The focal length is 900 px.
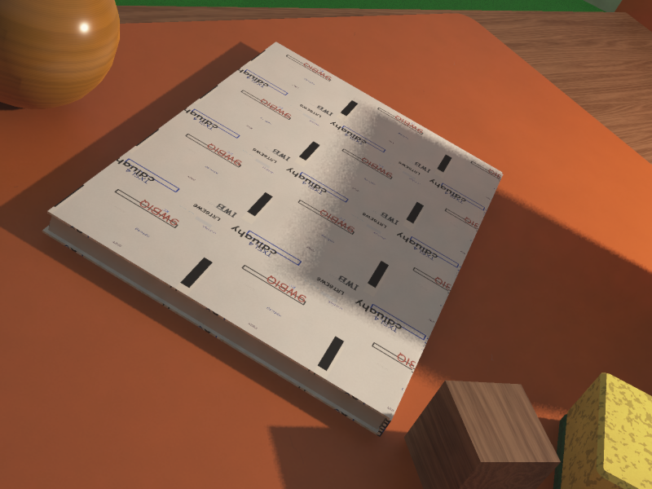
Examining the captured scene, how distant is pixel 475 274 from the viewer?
49.8 centimetres

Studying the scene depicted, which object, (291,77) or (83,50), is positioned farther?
(291,77)

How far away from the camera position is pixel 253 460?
344 mm

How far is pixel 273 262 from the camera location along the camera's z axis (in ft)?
1.367

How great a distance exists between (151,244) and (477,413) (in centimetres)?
15.7

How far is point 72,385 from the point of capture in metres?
0.336

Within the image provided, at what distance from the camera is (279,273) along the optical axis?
0.413m

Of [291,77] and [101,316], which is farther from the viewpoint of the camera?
[291,77]

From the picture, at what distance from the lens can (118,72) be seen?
20.01 inches

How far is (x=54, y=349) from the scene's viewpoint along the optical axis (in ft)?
1.135

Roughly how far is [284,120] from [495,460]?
250mm

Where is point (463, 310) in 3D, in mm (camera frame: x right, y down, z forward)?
(72, 34, 468)

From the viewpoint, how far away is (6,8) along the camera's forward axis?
0.396 m

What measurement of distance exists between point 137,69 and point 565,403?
299 millimetres

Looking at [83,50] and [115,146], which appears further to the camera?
[115,146]

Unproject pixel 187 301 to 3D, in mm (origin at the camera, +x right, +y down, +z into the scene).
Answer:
(-59, 24, 383)

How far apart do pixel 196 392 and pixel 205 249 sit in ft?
0.242
